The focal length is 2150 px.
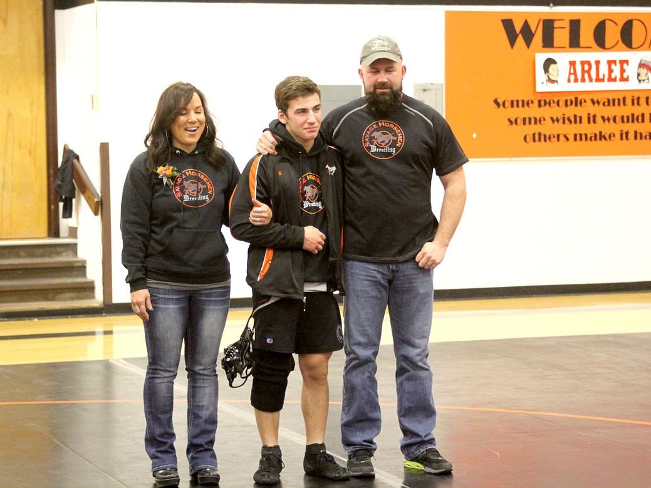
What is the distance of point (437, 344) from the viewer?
1482 cm

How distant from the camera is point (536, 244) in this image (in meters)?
20.3

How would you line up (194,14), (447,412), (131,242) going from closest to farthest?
1. (131,242)
2. (447,412)
3. (194,14)

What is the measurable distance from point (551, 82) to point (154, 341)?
1256 centimetres

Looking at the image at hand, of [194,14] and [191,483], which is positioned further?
[194,14]

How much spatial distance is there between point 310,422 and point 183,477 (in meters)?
0.58

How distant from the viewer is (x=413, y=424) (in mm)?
8345

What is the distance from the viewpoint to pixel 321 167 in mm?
8031

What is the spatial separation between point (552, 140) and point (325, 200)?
12.4 meters

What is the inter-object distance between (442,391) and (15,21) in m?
9.11

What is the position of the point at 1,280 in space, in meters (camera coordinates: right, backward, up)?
(-2.79, -18.52, -0.32)

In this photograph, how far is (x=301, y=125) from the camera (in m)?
7.82

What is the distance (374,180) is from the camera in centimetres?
815

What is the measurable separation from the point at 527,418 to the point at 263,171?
2784mm

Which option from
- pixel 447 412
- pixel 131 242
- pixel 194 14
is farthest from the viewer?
pixel 194 14

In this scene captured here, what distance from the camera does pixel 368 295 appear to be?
820cm

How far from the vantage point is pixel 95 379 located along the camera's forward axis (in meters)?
12.5

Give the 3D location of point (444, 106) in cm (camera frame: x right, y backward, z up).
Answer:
(109, -1963, 125)

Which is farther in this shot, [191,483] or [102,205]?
[102,205]

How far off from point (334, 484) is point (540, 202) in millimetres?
12561

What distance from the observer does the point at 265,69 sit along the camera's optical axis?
1883 cm

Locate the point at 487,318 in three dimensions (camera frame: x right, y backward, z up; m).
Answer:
(1.31, -17.47, -0.61)
